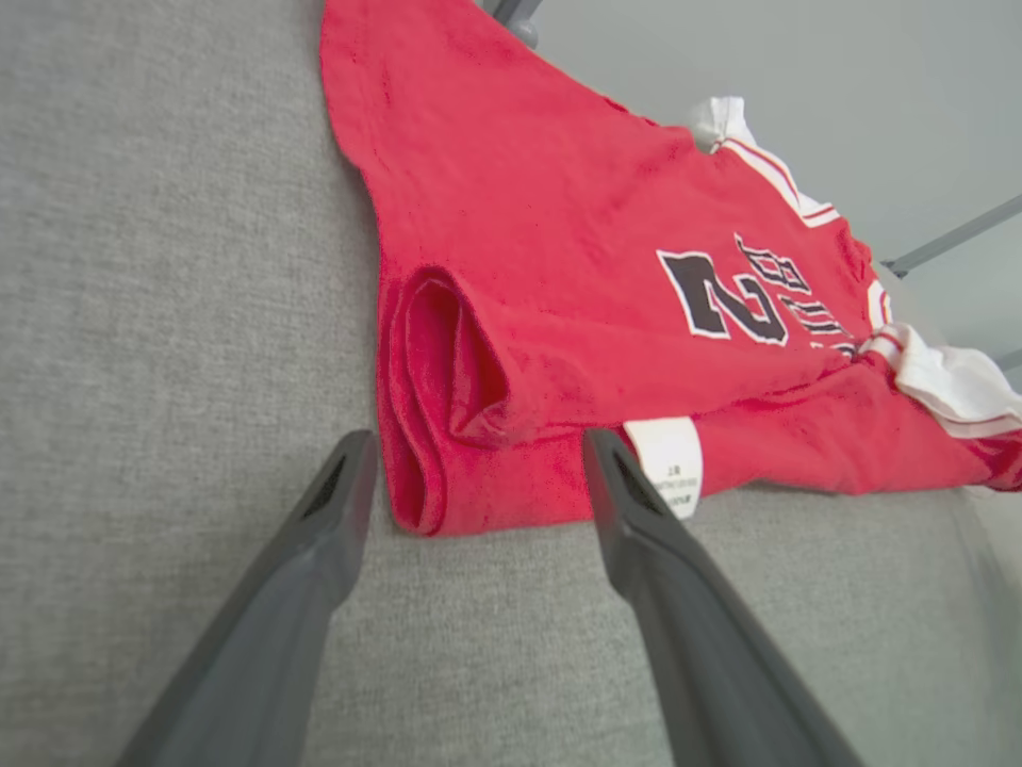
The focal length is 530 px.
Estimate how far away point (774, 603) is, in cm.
17.7
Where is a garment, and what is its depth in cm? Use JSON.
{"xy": [622, 280], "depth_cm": 20.3}
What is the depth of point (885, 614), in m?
0.219
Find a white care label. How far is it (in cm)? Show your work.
Position in the image: (664, 438)
Edges: (655, 418), (695, 508)
Size in pixels = sqrt((695 - 655)**2 + (508 - 418)**2) = 98 px
Real size ~ 2.8 cm
Distance from the camera = focal length * real size / size in pixels = 530 * 2.8 / 98 = 15.1 cm
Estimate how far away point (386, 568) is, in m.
0.112
